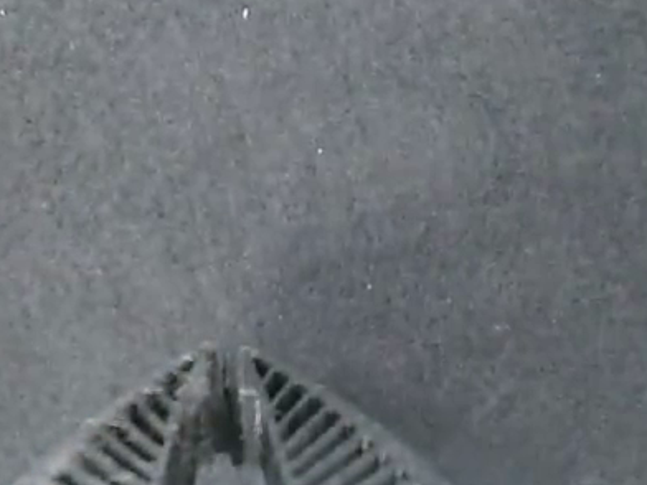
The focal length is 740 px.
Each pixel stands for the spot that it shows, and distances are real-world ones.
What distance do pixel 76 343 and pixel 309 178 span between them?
0.184 ft

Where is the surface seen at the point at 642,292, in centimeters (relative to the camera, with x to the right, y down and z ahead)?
(6.2, 1.0, 14.6)

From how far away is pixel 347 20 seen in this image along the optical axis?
0.498ft

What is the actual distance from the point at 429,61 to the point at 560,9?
0.03 metres

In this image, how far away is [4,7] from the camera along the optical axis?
15.3 cm

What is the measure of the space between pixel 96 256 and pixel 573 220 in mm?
94

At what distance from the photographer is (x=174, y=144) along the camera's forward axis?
0.15 metres

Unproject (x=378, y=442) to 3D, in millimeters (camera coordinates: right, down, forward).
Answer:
(7, 27, 99)

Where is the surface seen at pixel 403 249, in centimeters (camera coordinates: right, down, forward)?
(1.6, 0.1, 14.7)

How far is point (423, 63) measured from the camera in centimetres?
15.1

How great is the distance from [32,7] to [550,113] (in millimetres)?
106

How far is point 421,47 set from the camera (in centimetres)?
15.1

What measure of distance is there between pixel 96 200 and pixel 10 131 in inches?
0.88

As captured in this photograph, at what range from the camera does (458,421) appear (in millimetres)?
143

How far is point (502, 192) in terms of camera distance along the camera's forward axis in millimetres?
148

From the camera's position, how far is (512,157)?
0.15 m

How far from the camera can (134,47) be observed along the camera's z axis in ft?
0.50

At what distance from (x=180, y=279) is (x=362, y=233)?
3.7 cm
